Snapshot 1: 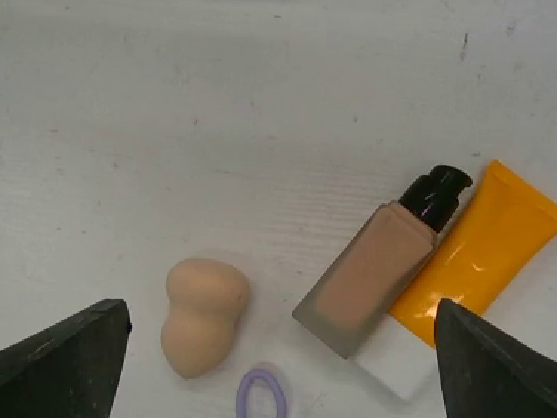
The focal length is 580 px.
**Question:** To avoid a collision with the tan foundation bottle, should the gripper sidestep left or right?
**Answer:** left

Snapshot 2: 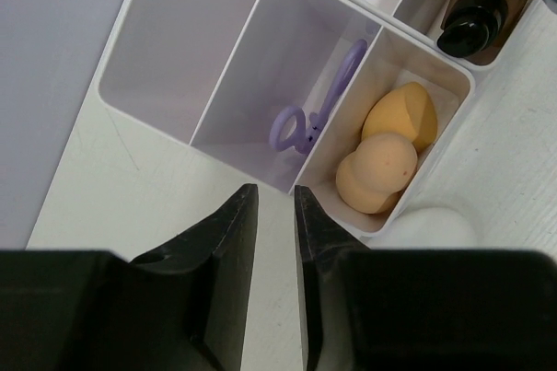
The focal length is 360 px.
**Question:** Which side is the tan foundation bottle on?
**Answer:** right

